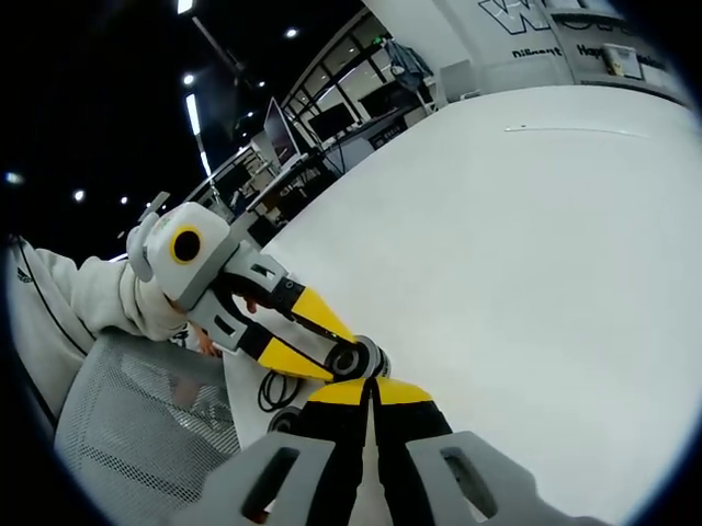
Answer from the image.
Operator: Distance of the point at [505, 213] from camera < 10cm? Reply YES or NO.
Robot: NO.
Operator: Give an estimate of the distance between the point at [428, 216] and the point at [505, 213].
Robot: Close to 9cm.
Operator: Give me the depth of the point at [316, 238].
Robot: It's roughly 38cm from the lens.
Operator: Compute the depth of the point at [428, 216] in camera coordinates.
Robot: Looks like 24cm.
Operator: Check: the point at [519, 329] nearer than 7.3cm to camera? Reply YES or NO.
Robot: NO.
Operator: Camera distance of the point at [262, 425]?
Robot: I'd estimate 15cm.
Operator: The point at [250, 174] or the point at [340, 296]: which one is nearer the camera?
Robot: The closer one is the point at [340, 296].
